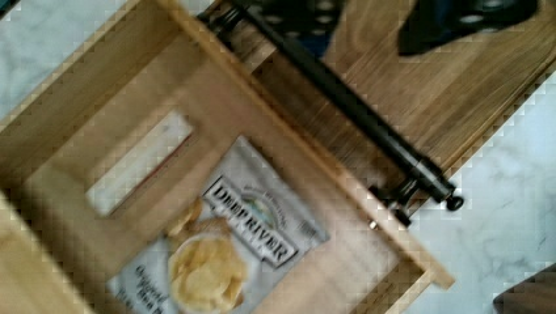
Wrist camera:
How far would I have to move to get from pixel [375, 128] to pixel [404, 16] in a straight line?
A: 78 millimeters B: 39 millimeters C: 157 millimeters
C
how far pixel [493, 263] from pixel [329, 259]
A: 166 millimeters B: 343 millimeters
A
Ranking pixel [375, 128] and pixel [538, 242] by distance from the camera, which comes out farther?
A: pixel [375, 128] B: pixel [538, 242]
B
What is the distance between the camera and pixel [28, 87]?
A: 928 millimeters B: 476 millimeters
B
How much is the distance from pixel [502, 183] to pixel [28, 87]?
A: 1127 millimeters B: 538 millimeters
B
